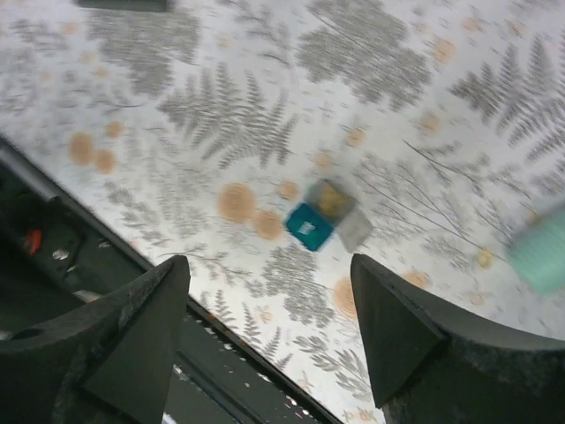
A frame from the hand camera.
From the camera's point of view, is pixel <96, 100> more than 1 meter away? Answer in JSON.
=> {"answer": false}
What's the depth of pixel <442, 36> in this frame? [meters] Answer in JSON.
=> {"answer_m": 0.312}
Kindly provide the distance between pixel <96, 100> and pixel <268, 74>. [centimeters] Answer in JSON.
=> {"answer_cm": 21.5}
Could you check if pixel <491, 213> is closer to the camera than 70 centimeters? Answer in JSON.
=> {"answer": true}
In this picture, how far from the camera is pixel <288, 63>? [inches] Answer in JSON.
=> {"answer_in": 14.0}
